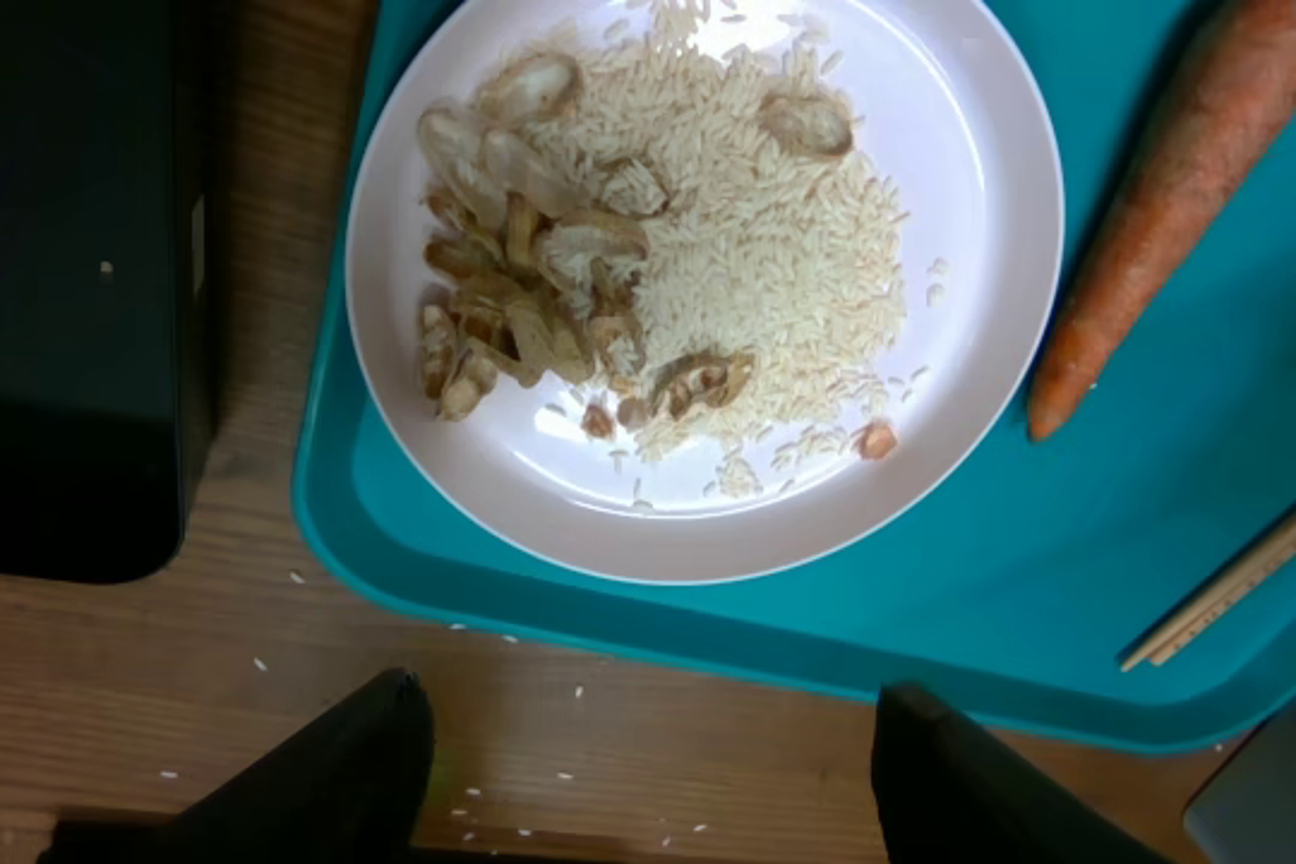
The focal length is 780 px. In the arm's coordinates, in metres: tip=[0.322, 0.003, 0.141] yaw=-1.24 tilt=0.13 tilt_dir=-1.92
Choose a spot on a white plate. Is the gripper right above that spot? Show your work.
White plate: at (932, 73)
Spot straight below the gripper: (603, 318)
Offset right in the image: about 0.084 m
Offset up in the image: about 0.056 m
Image right, in the arm's axes = (cos(yaw), sin(yaw)) = (cos(-1.24), sin(-1.24)) = (0.325, -0.946)
Image up, in the arm's axes = (-sin(yaw), cos(yaw)) = (0.946, 0.325)
Move = offset right * image right + offset up * image up = 0.084 * (0.325, -0.946) + 0.056 * (0.946, 0.325) = (0.080, -0.061) m
Target = tip + move = (0.322, 0.003) + (0.080, -0.061) = (0.402, -0.058) m
Distance to move = sqrt(0.080^2 + (-0.061)^2) = 0.101 m
Lined up (within 0.02 m)? 0.101 >= 0.02, so no
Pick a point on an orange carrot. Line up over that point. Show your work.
Orange carrot: at (1242, 80)
Spot straight below the gripper: (603, 318)
Offset right in the image: about 0.152 m
Offset up in the image: about 0.057 m
Image right, in the arm's axes = (cos(yaw), sin(yaw)) = (cos(-1.24), sin(-1.24)) = (0.325, -0.946)
Image up, in the arm's axes = (-sin(yaw), cos(yaw)) = (0.946, 0.325)
Move = offset right * image right + offset up * image up = 0.152 * (0.325, -0.946) + 0.057 * (0.946, 0.325) = (0.103, -0.125) m
Target = tip + move = (0.322, 0.003) + (0.103, -0.125) = (0.425, -0.122) m
Distance to move = sqrt(0.103^2 + (-0.125)^2) = 0.162 m
Already lined up (within 0.02 m)? 0.162 >= 0.02, so no
